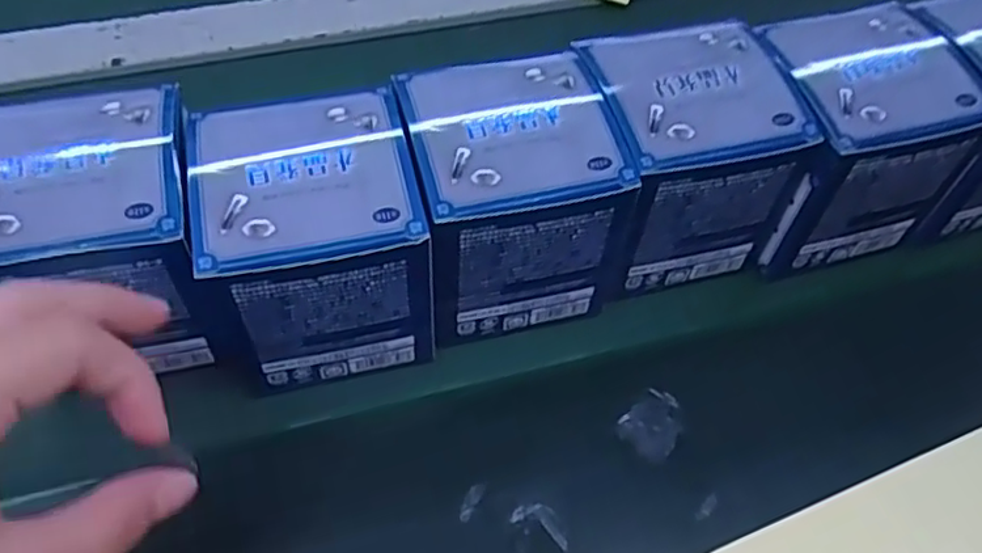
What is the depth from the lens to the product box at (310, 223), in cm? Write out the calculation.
Edge pixels: (313, 98), (313, 384)
Real span across the view: about 11.6 cm
Span in pixels = 384 - 98 = 286 px
Focal length: about 770 px
Distance from the camera = focal length * real span / span in pixels = 770 * 11.6 / 286 = 31.2 cm
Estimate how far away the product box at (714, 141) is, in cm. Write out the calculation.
Edge pixels: (686, 27), (729, 273)
Real span across the view: about 11.4 cm
Span in pixels = sqrt((729 - 686)^2 + (273 - 27)^2) = 250 px
Distance from the camera = focal length * real span / span in pixels = 770 * 11.4 / 250 = 35.1 cm
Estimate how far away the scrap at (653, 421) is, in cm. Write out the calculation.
Edge pixels: (677, 400), (634, 449)
Real span across the view: about 2.8 cm
Span in pixels = sqrt((677 - 634)^2 + (449 - 400)^2) = 65 px
Distance from the camera = focal length * real span / span in pixels = 770 * 2.8 / 65 = 33.2 cm
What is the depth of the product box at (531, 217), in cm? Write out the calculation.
Edge pixels: (505, 61), (548, 324)
Real span across the view: about 11.6 cm
Span in pixels = sqrt((548 - 505)^2 + (324 - 61)^2) = 266 px
Distance from the camera = focal length * real span / span in pixels = 770 * 11.6 / 266 = 33.6 cm
